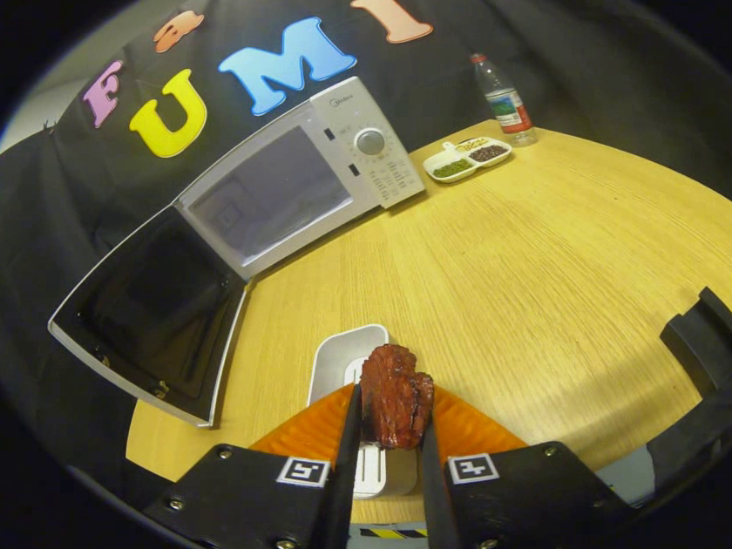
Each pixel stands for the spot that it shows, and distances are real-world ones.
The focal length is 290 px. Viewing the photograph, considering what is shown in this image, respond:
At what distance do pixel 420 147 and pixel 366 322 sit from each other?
2.207 feet

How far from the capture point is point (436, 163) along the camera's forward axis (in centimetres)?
48.3

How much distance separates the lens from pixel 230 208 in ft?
1.452

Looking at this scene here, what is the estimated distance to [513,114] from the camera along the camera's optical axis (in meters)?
0.352

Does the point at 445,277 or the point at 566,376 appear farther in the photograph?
the point at 445,277

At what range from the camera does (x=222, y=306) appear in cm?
43.6

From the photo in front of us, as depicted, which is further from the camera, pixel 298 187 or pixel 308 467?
pixel 298 187

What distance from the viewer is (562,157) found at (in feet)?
1.067

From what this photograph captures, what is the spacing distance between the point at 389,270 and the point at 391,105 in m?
0.620

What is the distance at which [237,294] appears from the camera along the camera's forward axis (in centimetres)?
48.8

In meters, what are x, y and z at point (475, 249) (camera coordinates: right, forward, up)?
(0.117, 0.290, 0.031)

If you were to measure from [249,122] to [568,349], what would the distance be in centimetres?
93.8

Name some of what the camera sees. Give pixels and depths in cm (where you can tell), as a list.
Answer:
- white rectangular tray (344, 356): 23.8 cm
- wooden table (538, 281): 21.3 cm
- microwave (310, 171): 40.7 cm
- white divided dish (465, 159): 43.0 cm
- clear plastic bottle (504, 102)

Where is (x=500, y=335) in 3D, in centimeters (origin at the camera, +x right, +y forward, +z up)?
(10.4, 19.9, -5.5)

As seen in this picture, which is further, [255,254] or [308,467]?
[255,254]

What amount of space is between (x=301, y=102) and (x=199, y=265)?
2.012 feet

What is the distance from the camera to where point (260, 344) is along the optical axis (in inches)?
14.80

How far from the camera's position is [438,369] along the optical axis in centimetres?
20.8
